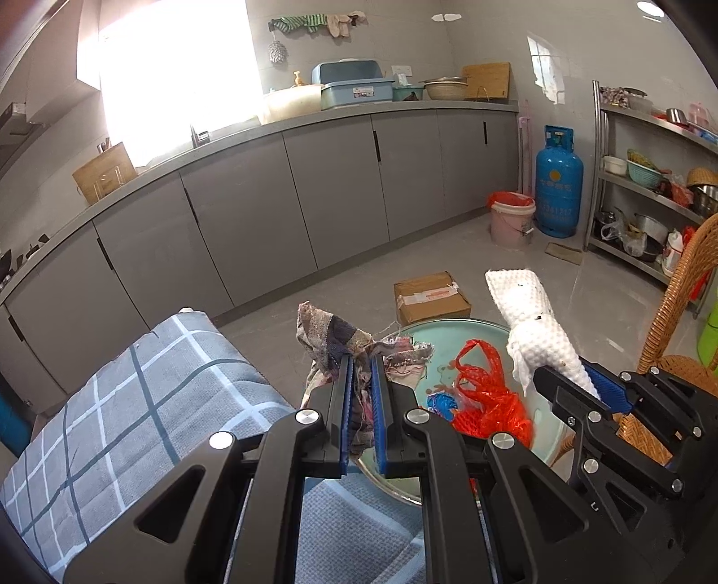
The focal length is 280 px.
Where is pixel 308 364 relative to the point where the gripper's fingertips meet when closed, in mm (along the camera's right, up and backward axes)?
(-181, -212, -828)

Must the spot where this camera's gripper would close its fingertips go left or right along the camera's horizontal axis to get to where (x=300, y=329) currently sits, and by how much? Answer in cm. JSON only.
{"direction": "left", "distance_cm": 2.7}

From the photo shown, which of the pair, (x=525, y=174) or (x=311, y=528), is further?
(x=525, y=174)

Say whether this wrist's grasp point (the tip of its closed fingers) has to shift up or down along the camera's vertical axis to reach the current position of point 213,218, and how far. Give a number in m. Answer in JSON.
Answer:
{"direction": "up", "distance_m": 0.330}

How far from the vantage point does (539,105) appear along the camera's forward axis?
1.19 metres

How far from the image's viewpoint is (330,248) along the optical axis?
4.141 feet

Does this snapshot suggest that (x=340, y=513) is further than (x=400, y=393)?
Yes

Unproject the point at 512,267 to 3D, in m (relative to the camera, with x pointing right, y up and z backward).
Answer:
(0.735, 0.132, -1.188)

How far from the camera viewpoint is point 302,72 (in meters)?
1.21

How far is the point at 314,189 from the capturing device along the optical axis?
1.09 metres

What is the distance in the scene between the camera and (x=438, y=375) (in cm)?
35.7

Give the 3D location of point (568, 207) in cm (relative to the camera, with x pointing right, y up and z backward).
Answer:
(117.8, 49.3, -117.4)

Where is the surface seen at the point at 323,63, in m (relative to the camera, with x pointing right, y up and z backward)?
(-0.192, 1.236, -1.087)

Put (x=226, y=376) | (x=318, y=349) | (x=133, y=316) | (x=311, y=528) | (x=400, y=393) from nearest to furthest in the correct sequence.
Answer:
(x=400, y=393) < (x=318, y=349) < (x=311, y=528) < (x=226, y=376) < (x=133, y=316)

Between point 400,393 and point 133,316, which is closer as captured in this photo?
point 400,393

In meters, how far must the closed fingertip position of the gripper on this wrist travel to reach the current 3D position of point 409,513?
0.14

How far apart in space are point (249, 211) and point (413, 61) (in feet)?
5.40

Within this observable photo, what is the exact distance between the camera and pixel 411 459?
6.5 centimetres

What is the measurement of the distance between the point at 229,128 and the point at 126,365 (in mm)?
1396

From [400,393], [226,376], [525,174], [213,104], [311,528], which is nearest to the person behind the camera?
[400,393]

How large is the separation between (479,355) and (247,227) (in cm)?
99.7

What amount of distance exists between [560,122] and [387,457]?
6.515 ft

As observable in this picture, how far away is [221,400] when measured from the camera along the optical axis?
25.9 cm

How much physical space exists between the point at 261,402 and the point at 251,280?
38.52 inches

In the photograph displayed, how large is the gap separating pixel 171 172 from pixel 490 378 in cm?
110.8

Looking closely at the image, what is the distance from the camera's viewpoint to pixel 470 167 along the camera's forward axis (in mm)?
1435

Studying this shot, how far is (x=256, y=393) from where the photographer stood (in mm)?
276
